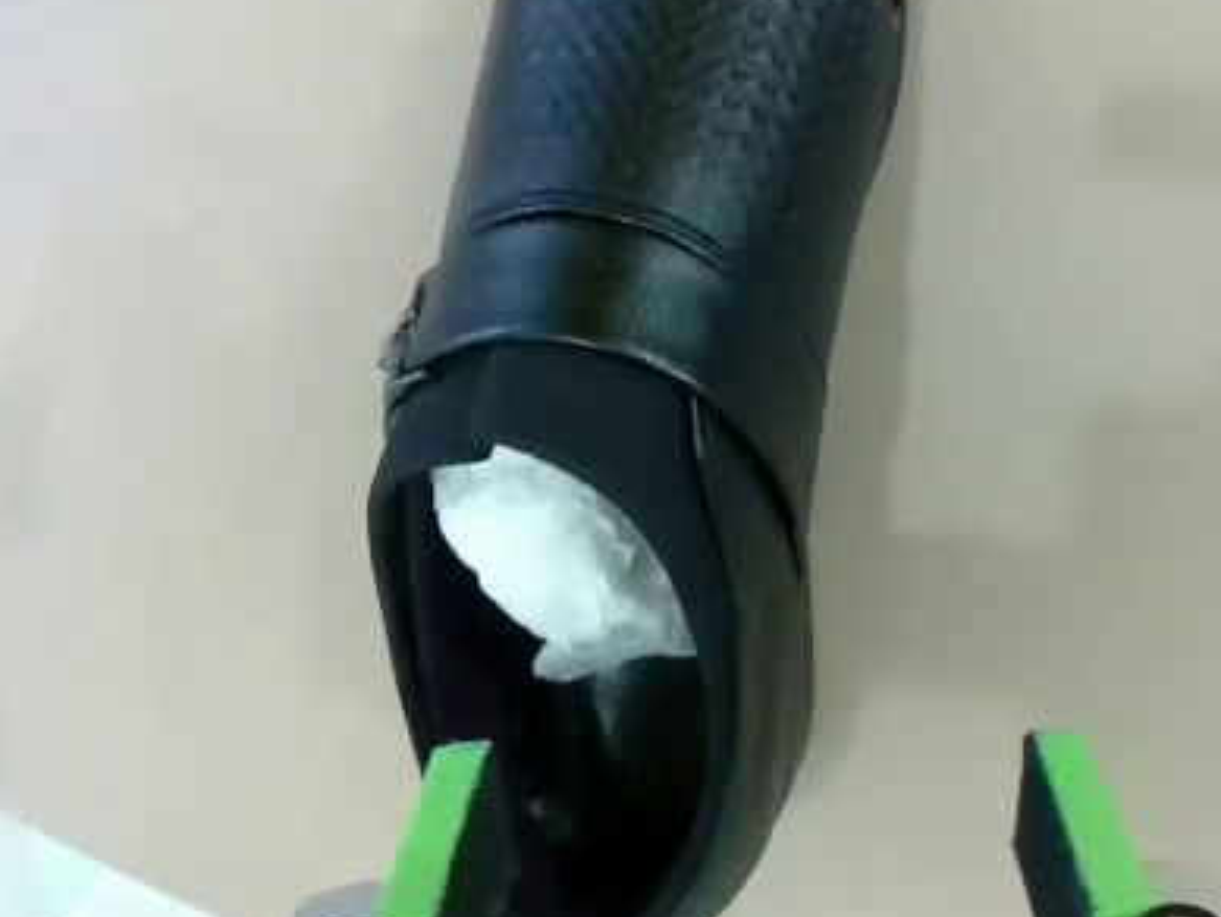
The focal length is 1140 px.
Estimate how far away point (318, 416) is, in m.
0.292
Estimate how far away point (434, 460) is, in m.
0.174
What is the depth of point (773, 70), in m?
0.183
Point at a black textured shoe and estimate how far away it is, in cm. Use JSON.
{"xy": [626, 315], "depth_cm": 16.8}
